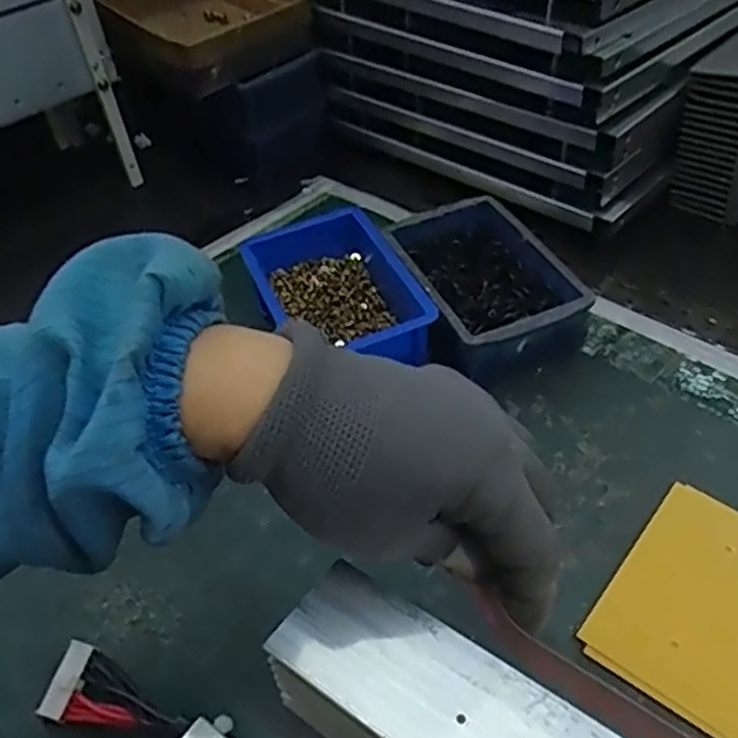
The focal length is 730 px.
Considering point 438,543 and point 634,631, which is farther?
point 634,631

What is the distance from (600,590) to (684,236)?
34.6cm

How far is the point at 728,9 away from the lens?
554mm

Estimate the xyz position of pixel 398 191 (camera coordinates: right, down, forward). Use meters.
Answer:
(0.029, -0.175, 0.719)

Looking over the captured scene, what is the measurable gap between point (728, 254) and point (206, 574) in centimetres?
46.2

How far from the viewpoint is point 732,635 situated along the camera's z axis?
359 mm

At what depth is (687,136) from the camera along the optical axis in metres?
0.582

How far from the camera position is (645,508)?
1.358 feet

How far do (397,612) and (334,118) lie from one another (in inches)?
21.50

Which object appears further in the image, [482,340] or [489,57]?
[489,57]

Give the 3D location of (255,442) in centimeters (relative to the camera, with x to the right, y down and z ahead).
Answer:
(-3.4, 2.2, 22.2)

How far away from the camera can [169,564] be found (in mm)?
410

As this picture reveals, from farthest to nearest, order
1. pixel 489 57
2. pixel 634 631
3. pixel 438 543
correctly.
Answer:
pixel 489 57
pixel 634 631
pixel 438 543

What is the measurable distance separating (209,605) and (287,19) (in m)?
0.513

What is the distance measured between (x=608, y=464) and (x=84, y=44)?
0.561 meters

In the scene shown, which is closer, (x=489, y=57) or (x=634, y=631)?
(x=634, y=631)

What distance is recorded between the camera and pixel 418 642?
0.260m

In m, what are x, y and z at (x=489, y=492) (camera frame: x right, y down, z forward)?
(0.039, 0.040, 0.234)

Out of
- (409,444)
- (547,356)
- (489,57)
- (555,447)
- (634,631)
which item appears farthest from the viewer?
(489,57)

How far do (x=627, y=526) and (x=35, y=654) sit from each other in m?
0.324

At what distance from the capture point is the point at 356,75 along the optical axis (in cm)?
68.7

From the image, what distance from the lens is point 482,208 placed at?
0.558m

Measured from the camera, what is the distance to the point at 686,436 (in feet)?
1.473
